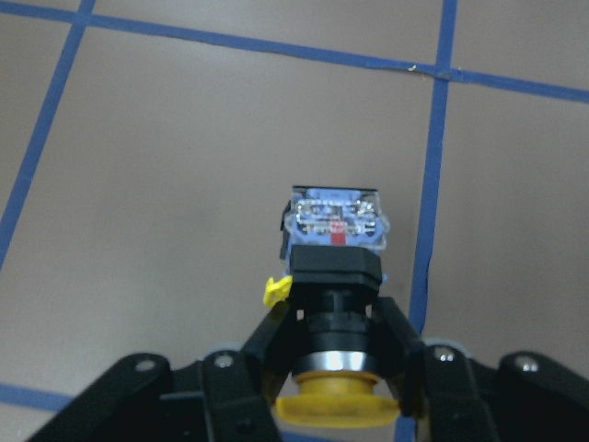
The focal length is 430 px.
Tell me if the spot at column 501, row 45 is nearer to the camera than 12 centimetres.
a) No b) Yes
a) No
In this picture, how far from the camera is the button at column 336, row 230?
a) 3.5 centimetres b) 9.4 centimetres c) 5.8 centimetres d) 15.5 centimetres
d) 15.5 centimetres
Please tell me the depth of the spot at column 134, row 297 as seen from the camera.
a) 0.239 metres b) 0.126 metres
a) 0.239 metres
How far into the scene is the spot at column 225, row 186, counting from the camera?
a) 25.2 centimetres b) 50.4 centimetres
a) 25.2 centimetres
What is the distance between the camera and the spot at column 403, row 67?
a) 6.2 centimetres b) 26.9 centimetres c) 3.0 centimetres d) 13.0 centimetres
b) 26.9 centimetres
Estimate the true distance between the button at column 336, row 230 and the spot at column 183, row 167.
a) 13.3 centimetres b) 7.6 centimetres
a) 13.3 centimetres
